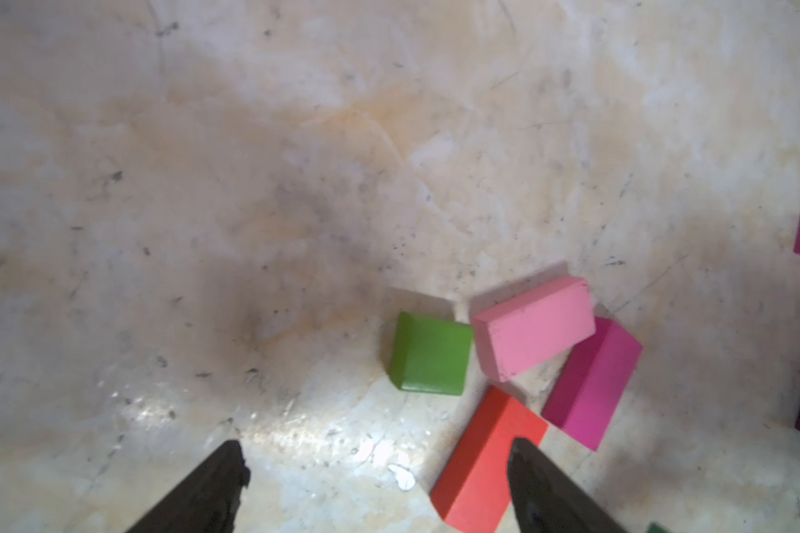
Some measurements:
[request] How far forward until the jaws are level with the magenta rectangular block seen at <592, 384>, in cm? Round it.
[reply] 6 cm.
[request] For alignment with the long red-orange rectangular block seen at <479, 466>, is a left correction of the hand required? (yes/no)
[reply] No.
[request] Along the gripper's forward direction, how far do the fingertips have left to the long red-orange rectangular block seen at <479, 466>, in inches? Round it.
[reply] 1 in.
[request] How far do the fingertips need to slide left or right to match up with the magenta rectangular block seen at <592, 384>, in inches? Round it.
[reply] Right: 4 in.
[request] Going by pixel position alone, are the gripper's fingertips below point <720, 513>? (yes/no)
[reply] No.
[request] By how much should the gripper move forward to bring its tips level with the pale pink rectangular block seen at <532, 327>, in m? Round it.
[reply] 0.06 m.
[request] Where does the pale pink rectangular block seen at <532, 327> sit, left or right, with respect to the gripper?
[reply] Right.
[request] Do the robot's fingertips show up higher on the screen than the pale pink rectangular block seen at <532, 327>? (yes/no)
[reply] No.
